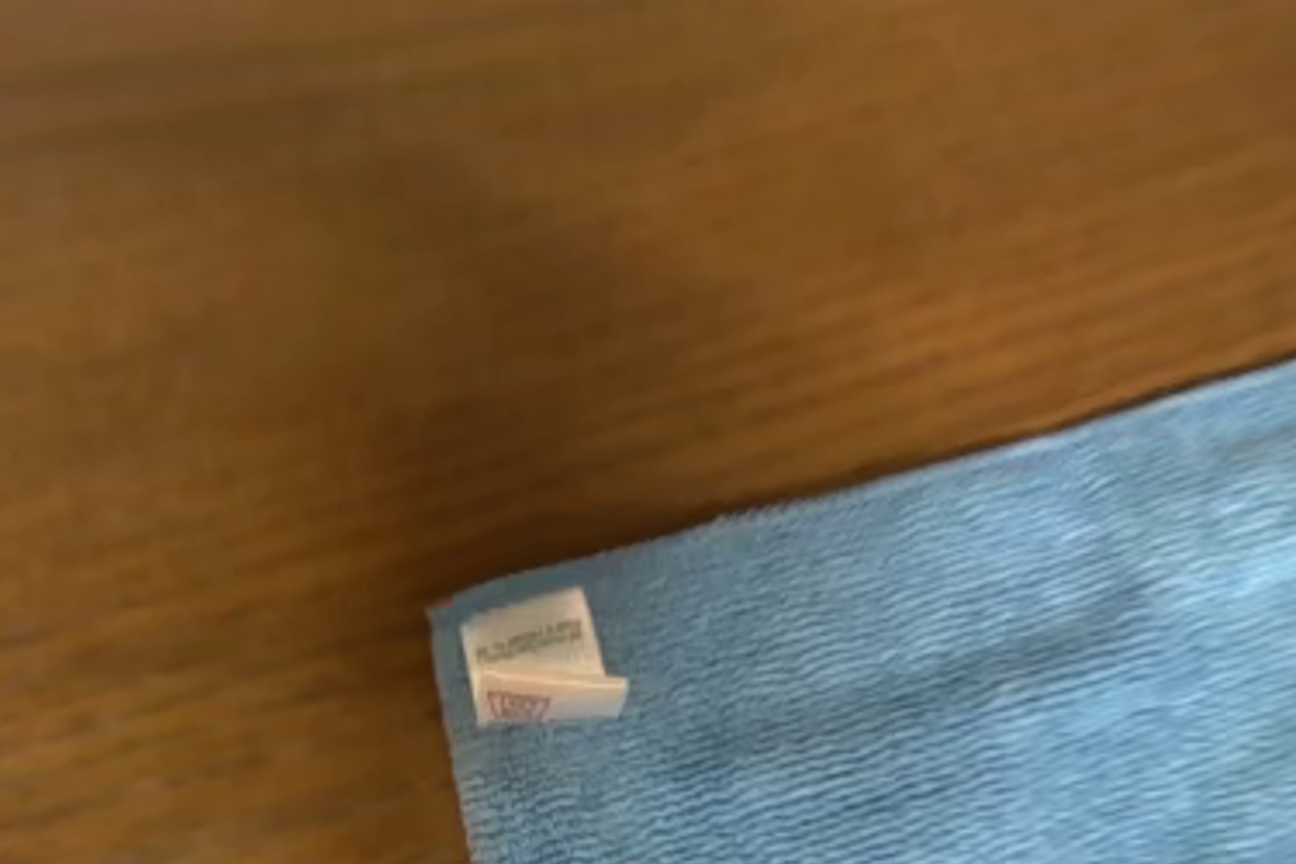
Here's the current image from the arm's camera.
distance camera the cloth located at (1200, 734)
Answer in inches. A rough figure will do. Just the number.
8
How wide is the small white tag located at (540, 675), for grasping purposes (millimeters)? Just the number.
20
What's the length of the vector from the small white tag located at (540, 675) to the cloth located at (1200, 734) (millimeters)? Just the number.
119
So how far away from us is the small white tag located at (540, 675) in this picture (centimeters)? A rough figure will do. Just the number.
17
